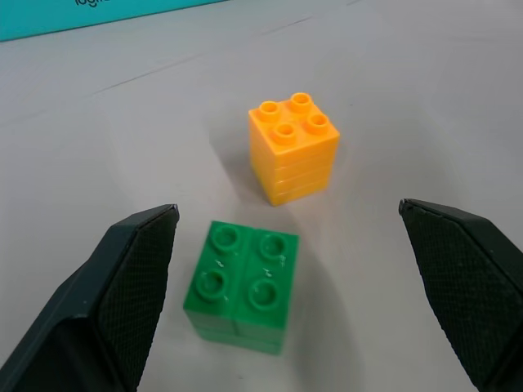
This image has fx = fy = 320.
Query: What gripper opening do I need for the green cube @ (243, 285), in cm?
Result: Around 3.2 cm, I'd say.
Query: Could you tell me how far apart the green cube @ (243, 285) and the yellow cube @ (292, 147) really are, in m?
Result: I'd say 0.060 m.
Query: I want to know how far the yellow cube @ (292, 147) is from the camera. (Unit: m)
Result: The depth is 0.133 m.
